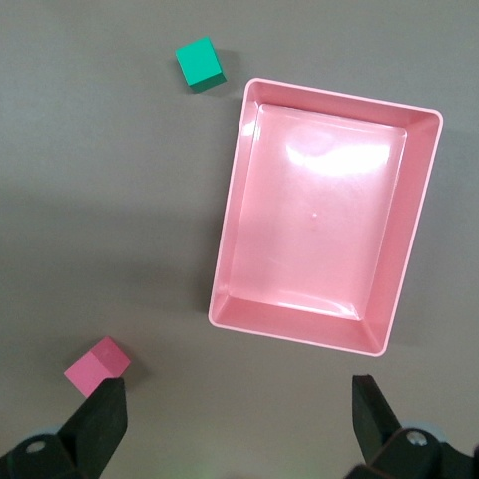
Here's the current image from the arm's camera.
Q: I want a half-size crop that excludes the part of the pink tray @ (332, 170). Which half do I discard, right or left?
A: Right
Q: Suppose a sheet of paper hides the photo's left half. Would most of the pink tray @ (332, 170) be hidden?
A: No
